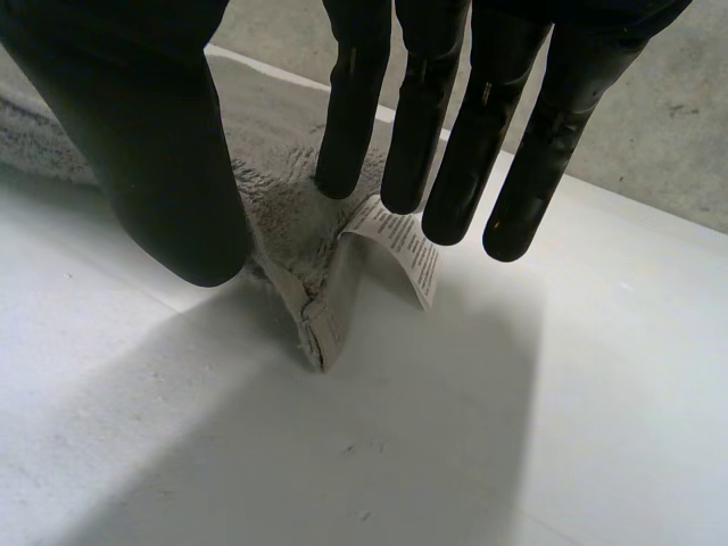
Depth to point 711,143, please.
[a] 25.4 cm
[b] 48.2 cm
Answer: b
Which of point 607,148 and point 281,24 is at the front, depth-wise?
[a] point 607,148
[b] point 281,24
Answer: a
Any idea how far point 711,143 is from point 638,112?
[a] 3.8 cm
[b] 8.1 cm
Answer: b
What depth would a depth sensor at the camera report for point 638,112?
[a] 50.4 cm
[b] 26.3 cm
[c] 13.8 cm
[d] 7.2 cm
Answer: a
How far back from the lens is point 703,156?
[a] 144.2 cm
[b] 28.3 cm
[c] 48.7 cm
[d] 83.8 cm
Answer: c
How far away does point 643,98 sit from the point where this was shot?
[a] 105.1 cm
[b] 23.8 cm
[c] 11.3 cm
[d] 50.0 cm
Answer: d
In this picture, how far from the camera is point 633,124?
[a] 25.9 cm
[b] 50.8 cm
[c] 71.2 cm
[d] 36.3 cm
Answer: b
